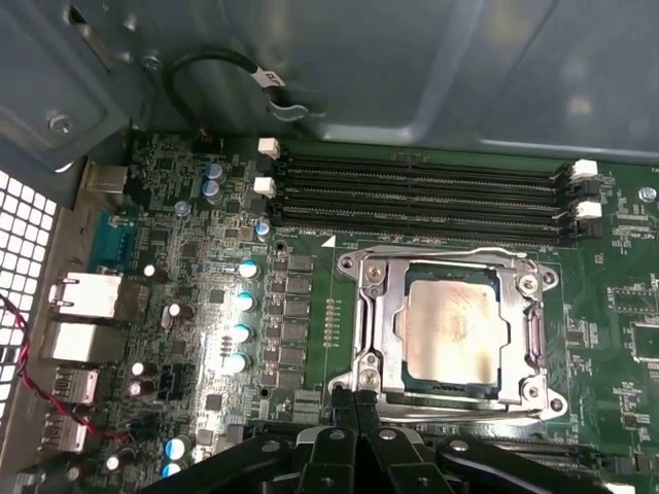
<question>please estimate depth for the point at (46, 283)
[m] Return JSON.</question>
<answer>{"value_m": 0.155}</answer>
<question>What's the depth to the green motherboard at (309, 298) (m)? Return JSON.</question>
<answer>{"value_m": 0.187}</answer>
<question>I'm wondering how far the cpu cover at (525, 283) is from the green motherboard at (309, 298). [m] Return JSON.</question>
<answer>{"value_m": 0.098}</answer>
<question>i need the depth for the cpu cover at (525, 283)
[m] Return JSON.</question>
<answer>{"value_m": 0.183}</answer>
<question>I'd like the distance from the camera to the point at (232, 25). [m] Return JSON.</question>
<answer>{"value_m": 0.144}</answer>
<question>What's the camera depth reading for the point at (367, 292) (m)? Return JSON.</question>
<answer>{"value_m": 0.184}</answer>
